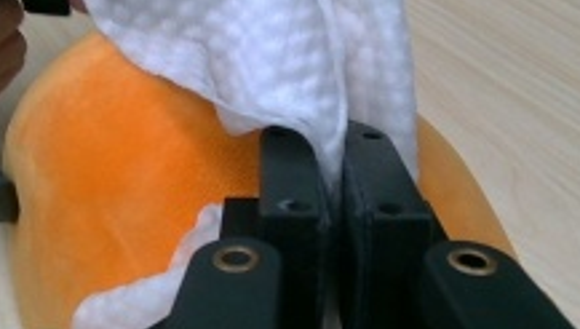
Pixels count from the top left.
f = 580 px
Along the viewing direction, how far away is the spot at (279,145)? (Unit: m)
Roughly 0.091 meters
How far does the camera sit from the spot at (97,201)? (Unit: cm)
Roughly 11.0 centimeters
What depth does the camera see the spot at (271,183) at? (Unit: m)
Roughly 0.081 meters
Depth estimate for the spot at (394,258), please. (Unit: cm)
Roughly 7.5 centimeters
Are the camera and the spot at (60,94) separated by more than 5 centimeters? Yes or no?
Yes
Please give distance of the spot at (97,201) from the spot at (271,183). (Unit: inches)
Roughly 1.8 inches
